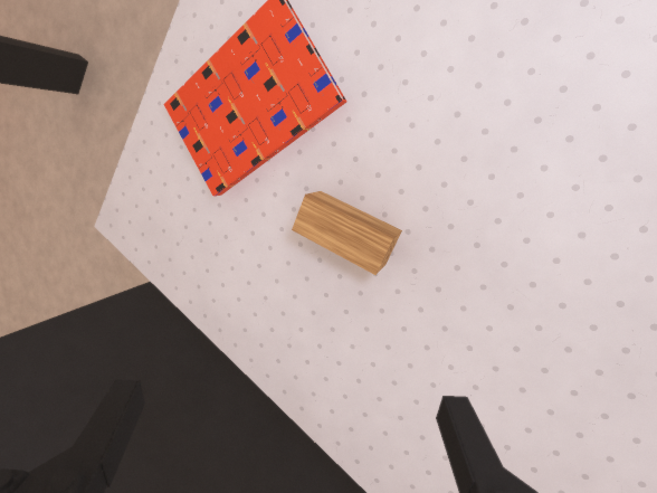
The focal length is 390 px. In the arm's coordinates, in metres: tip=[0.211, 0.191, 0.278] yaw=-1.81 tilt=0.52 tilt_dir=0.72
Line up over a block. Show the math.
Block: at (346, 230)
Spot straight below the gripper: (431, 227)
Error right in the picture ≈ -0.081 m
Error up in the picture ≈ -0.006 m
Picture right, in the arm's axes = (cos(yaw), sin(yaw)) = (cos(-1.81), sin(-1.81)) = (-0.237, -0.972)
Picture up, in the arm's axes = (-sin(yaw), cos(yaw)) = (0.972, -0.237)
Move = error right × picture right + error up × picture up = -0.081 × (-0.237, -0.972) + (-0.006) × (0.972, -0.237) = (0.013, 0.080) m
Target = tip + move = (0.211, 0.191) + (0.013, 0.080) = (0.224, 0.271) m
Distance to move = √(0.013² + 0.080²) = 0.081 m
Lined up before moving (within 0.02 m)? 0.081 ≥ 0.02, so no
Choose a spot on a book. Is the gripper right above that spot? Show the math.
Book: at (254, 96)
Spot straight below the gripper: (431, 227)
Error right in the picture ≈ -0.218 m
Error up in the picture ≈ 0.135 m
Picture right, in the arm's axes = (cos(yaw), sin(yaw)) = (cos(-1.81), sin(-1.81)) = (-0.237, -0.972)
Picture up, in the arm's axes = (-sin(yaw), cos(yaw)) = (0.972, -0.237)
Move = error right × picture right + error up × picture up = -0.218 × (-0.237, -0.972) + 0.135 × (0.972, -0.237) = (0.183, 0.180) m
Target = tip + move = (0.211, 0.191) + (0.183, 0.180) = (0.394, 0.371) m
Distance to move = √(0.183² + 0.180²) = 0.257 m
Lined up (within 0.02 m)? 0.257 ≥ 0.02, so no
